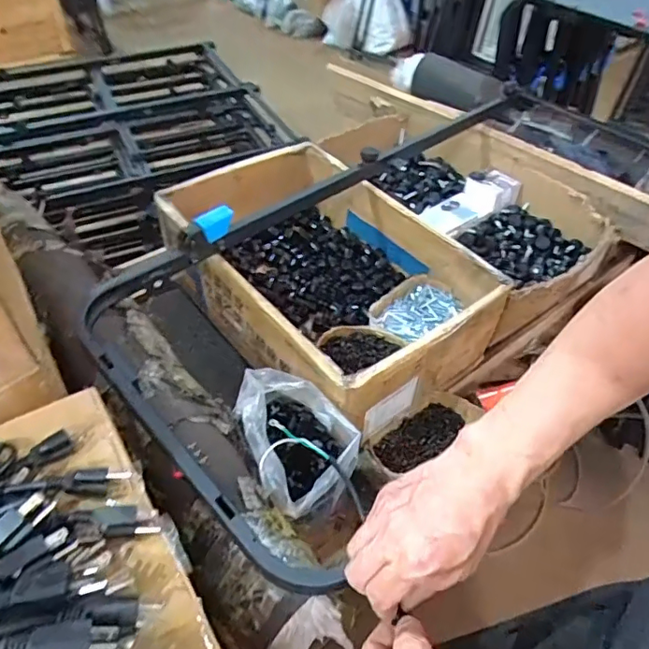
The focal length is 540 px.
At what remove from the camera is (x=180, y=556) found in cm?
45.5

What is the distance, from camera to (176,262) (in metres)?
0.760

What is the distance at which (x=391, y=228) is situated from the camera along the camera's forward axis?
3.258ft

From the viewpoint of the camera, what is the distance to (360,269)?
103.6 cm

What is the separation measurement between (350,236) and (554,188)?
42.8 centimetres

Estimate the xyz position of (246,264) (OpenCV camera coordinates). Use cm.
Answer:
(-15.0, -11.6, 104.5)

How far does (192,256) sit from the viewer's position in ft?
2.515

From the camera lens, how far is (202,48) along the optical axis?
253.4 cm

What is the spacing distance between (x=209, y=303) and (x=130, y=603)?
0.592 m

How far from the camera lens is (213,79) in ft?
8.699

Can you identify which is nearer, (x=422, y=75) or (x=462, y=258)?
(x=462, y=258)

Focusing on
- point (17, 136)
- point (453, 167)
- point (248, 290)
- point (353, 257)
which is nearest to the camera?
point (248, 290)

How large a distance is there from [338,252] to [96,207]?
43.80 inches

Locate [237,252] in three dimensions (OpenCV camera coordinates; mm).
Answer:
(-167, -138, 1052)

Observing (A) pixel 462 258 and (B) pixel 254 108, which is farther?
(B) pixel 254 108

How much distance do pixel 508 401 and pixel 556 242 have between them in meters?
0.776

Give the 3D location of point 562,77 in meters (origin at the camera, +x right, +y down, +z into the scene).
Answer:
(0.639, -0.664, 1.462)

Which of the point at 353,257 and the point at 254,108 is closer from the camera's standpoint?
the point at 353,257

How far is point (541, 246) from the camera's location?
1.096 metres

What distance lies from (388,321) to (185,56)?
2224mm

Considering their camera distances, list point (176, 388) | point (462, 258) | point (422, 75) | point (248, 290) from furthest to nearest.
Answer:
point (422, 75) > point (462, 258) > point (248, 290) > point (176, 388)

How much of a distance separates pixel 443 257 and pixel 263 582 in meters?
0.595

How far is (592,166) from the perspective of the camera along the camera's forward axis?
108.3cm
